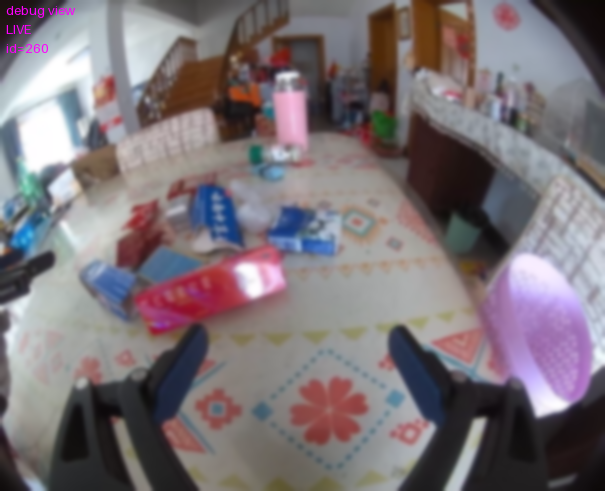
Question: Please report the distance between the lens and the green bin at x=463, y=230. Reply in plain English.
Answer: The camera sees the green bin at x=463, y=230 at a depth of 111.3 cm.

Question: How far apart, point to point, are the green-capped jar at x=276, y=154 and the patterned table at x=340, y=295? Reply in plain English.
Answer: Measured point to point, the green-capped jar at x=276, y=154 and the patterned table at x=340, y=295 are 31.7 cm apart.

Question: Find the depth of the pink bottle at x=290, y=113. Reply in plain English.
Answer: In this image, the depth of the pink bottle at x=290, y=113 is roughly 39.6 cm.

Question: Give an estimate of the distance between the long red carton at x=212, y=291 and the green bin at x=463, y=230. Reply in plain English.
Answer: The straight-line distance between the long red carton at x=212, y=291 and the green bin at x=463, y=230 is 141.8 cm.

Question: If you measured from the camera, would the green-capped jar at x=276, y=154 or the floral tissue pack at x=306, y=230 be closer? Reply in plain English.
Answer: In this photo, of the green-capped jar at x=276, y=154 and the floral tissue pack at x=306, y=230, the one closer to the camera is the floral tissue pack.

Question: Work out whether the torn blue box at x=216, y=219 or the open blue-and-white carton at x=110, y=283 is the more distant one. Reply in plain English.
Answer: In this photo, of the torn blue box at x=216, y=219 and the open blue-and-white carton at x=110, y=283, the more distant one is the torn blue box.

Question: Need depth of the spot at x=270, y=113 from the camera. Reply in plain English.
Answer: Relative to the camera, the spot at x=270, y=113 sits at a depth of 210.2 cm.

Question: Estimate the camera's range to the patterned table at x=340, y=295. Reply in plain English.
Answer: From the lens, the patterned table at x=340, y=295 is about 20.9 cm away.

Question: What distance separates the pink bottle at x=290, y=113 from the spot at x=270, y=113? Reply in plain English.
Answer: A string stretched from the pink bottle at x=290, y=113 to the spot at x=270, y=113 would measure 215.3 cm.

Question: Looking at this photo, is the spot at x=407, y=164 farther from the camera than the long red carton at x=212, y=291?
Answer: yes

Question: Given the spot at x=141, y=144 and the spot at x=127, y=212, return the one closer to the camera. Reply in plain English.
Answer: Of the spot at x=141, y=144 and the spot at x=127, y=212, nearest the camera position is the spot at x=127, y=212.

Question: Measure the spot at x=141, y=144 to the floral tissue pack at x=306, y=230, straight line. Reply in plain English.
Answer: The distance separating the spot at x=141, y=144 and the floral tissue pack at x=306, y=230 is roughly 74.8 cm.

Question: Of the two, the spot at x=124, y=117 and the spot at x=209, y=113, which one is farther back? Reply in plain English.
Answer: Comparing the spot at x=124, y=117 with the spot at x=209, y=113, the object at greater depth is the spot at x=124, y=117.

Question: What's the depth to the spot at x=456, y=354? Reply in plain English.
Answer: The distance between the lens and the spot at x=456, y=354 is 15.3 cm.

